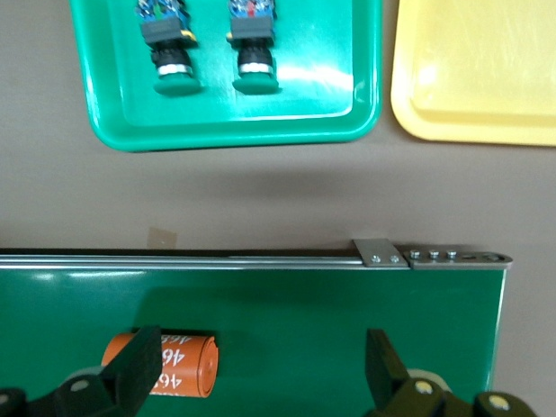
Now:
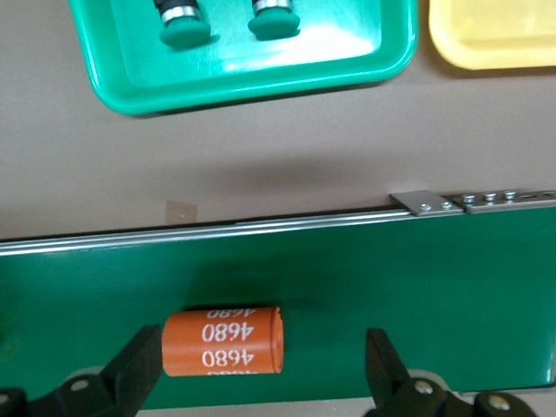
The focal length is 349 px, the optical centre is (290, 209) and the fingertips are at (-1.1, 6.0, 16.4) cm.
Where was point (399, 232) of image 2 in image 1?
[346, 280]
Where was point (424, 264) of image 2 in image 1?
[369, 310]
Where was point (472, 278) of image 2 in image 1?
[414, 326]
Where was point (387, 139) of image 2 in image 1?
[352, 190]
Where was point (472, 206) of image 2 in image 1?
[416, 263]
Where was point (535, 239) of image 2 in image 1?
[472, 296]
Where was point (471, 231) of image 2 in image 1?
[414, 285]
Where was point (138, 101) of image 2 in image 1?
[131, 139]
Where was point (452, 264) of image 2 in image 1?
[395, 312]
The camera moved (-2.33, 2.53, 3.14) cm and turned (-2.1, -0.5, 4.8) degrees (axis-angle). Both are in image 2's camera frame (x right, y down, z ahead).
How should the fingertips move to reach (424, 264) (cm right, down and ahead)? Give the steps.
In image 1: (369, 310)
Lens distortion: small
Corrected for the turn = (369, 310) rotated by (2.1, 0.5, -4.8) degrees = (379, 289)
Parallax in x = 379 - 424 = -45 px
Pixels from centre = 379 - 290 = 89 px
Depth = (focal length * move right - pixels from centre * move ahead) / parallax = (349 * (-2.33) - 89 * 3.14) / (-45) = (-813.17 - 279.46) / (-45) = -1092.63 / (-45) = 24.3 cm
Right of the camera = (x - centre x) * depth / focal length = (424 - 290) * 24.3 / 349 = 9.3 cm
Down from the camera = (y - centre y) * depth / focal length = (264 - 209) * 24.3 / 349 = 3.8 cm
Offset = (right, down, depth) - fingertips = (9.3, 3.8, 24.3) - (-1.1, 6.0, 16.4) = (10.4, -2.2, 7.9) cm
If I closed now, would that point be between the fingertips? no
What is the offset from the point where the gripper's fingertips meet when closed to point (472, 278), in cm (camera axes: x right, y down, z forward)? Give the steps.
In image 1: (414, 326)
Lens distortion: small
Corrected for the turn = (414, 326) rotated by (2.1, 0.5, -4.8) degrees = (425, 302)
Parallax in x = 425 - 472 = -47 px
Pixels from centre = 425 - 290 = 135 px
Depth = (focal length * move right - pixels from centre * move ahead) / parallax = (349 * (-2.33) - 135 * 3.14) / (-47) = (-813.17 - 423.9) / (-47) = -1237.07 / (-47) = 26.3 cm
Right of the camera: about 13.8 cm
Down from the camera: about 5.3 cm
Offset = (right, down, depth) - fingertips = (13.8, 5.3, 26.3) - (-1.1, 6.0, 16.4) = (14.9, -0.7, 9.9) cm
If I closed now, would that point be between the fingertips? no
